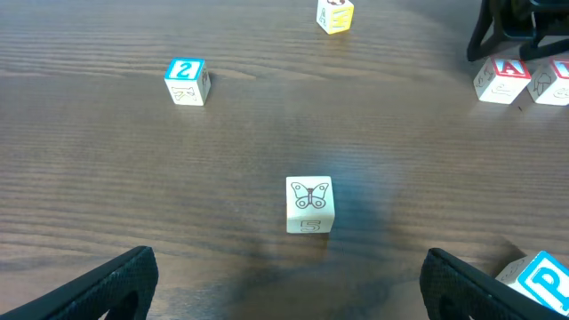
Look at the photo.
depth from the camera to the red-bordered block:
25.4 centimetres
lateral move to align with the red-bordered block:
right 23.8 centimetres
